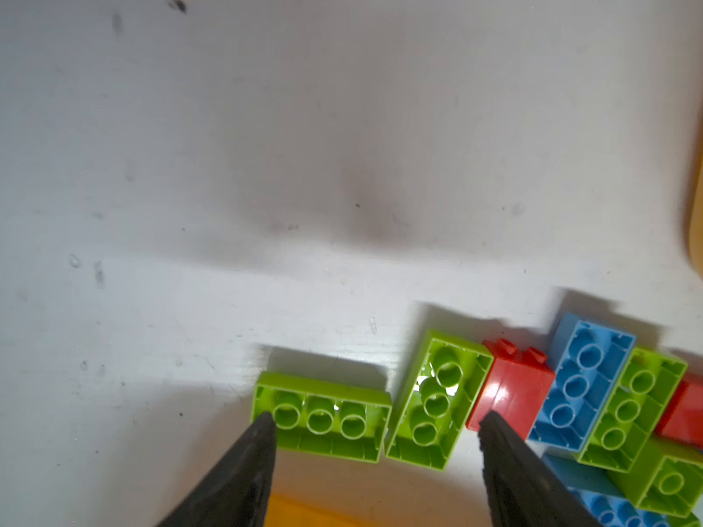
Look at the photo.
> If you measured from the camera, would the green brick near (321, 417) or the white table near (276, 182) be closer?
the white table
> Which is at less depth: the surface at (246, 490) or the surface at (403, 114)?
the surface at (246, 490)
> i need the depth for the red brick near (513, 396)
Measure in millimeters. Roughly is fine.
approximately 137 mm
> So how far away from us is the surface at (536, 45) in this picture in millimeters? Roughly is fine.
approximately 113 mm
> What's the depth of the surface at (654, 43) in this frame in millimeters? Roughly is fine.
approximately 111 mm
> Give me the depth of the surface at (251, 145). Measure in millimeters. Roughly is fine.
approximately 127 mm
